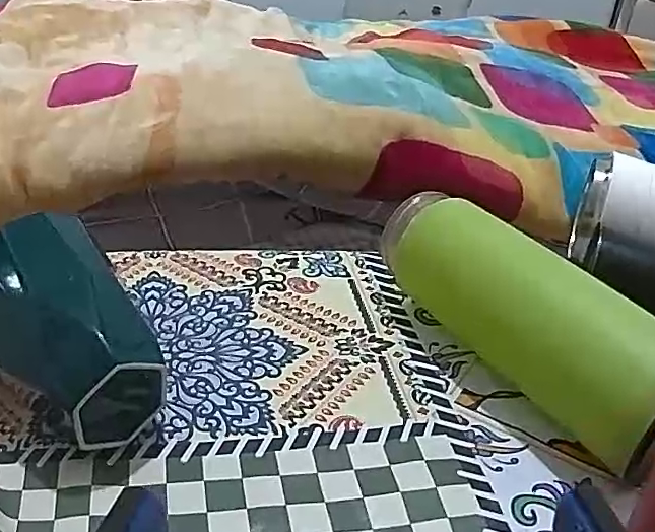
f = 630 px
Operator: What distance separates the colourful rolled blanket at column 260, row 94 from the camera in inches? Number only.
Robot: 22.0
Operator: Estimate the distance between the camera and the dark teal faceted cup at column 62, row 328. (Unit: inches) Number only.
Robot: 8.3
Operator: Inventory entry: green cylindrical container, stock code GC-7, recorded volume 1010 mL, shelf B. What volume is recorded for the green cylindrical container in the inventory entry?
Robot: 1010 mL
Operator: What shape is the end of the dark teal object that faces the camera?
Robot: Roughly hexagonal
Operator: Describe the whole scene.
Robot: A dark teal faceted object and a lime green cylinder lie on a surface covered with an ornate pattern and a checkered border. Part of a white and black object shows at the right edge. Behind them is a cream fabric with bright multicoloured patches, and a tiled floor is partly visible.
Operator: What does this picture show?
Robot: It shows a dark teal faceted object and a lime green cylinder lying on a patterned surface, with a colourful fabric behind them.
